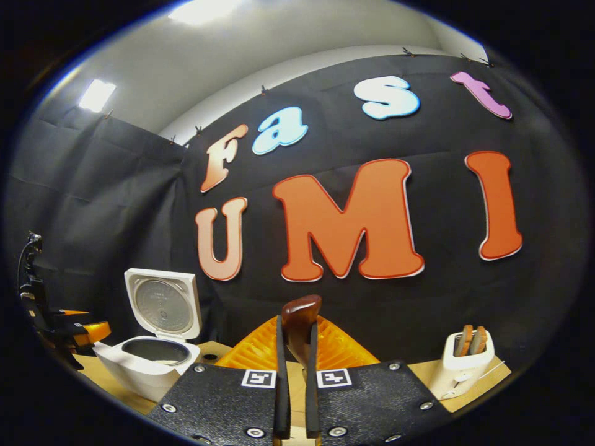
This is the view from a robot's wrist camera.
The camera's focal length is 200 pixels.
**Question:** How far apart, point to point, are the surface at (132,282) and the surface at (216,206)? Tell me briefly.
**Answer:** Best guess: 16.9 inches.

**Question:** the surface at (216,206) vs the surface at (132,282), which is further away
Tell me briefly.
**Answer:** I'd go with the surface at (216,206).

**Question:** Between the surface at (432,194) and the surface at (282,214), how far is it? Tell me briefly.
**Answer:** Estimated: 14.8 inches.

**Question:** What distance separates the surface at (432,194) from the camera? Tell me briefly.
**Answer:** Estimated at 14.3 inches.

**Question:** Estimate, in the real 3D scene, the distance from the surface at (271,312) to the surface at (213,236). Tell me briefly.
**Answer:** About 14.0 inches apart.

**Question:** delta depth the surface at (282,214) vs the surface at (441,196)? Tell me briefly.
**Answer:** Looks like 6.6 inches.

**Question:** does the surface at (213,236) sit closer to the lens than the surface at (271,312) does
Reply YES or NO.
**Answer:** NO

